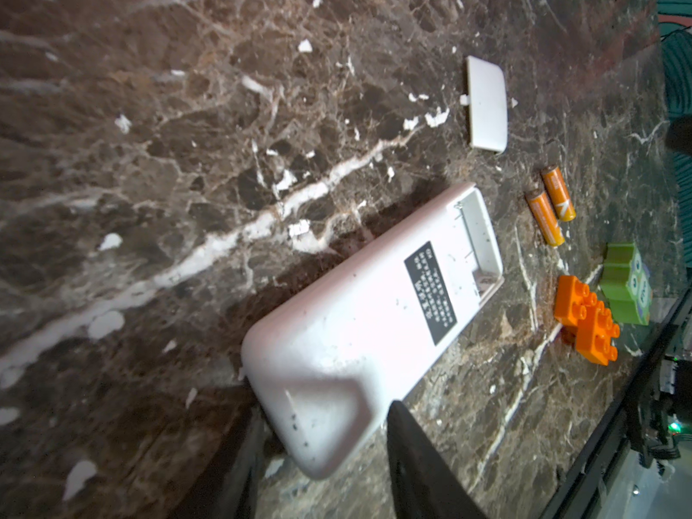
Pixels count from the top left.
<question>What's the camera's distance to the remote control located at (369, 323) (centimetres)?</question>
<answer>~10.1 cm.</answer>
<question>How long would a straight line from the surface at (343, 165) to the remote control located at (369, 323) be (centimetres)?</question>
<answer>~6.1 cm.</answer>
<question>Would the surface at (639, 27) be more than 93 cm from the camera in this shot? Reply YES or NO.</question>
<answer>NO.</answer>
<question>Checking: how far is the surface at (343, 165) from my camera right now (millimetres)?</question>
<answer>~120 mm.</answer>
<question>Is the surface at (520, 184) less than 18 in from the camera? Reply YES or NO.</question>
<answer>YES.</answer>
